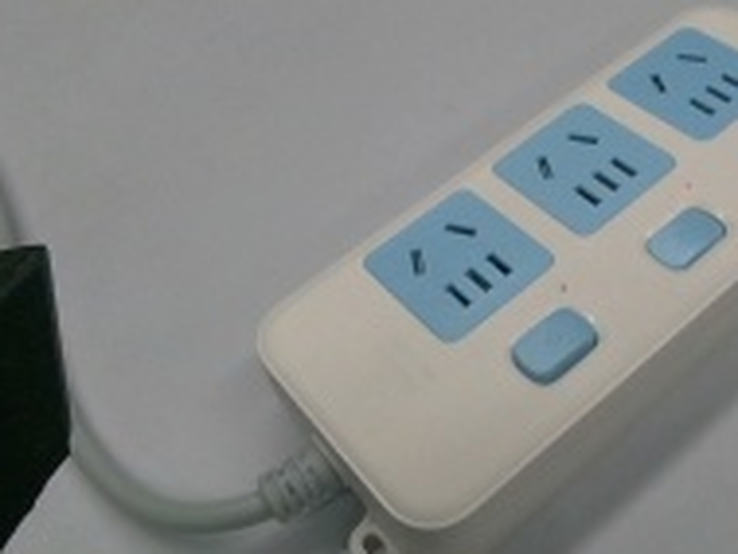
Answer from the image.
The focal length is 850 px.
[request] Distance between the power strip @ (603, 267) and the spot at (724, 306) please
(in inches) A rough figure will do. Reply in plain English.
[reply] The estimated distance from the spot at (724, 306) to the power strip @ (603, 267) is 1 inch.
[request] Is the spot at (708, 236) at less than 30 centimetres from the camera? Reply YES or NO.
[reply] YES
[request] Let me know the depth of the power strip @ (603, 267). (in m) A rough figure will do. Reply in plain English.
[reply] The camera is separated from the power strip @ (603, 267) by 0.19 metres.
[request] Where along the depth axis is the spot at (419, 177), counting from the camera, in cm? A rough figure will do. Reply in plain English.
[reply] The spot at (419, 177) lies at roughly 26 centimetres from the camera.
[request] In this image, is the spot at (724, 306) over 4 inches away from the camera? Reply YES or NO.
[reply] YES
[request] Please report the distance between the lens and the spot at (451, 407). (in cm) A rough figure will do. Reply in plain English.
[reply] The distance from the camera to the spot at (451, 407) is 18 centimetres.
